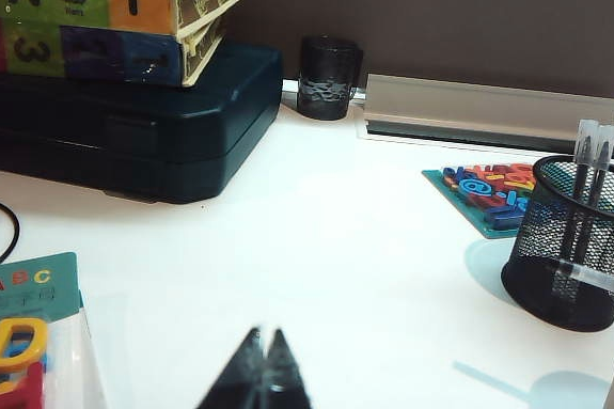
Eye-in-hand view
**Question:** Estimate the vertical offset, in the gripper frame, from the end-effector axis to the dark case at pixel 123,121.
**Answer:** down 9.4 cm

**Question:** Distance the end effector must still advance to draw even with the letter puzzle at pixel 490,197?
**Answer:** roughly 34.2 cm

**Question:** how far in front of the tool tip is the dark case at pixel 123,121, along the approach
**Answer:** roughly 30.4 cm

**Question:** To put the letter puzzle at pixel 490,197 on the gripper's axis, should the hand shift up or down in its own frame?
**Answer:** down

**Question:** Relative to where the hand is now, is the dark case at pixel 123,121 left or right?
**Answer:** left

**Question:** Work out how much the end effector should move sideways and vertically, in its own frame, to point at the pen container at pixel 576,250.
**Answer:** right 18.4 cm / down 13.6 cm

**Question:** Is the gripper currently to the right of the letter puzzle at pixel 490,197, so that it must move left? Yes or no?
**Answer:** no

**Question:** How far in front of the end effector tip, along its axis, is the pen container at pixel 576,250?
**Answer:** roughly 19.2 cm

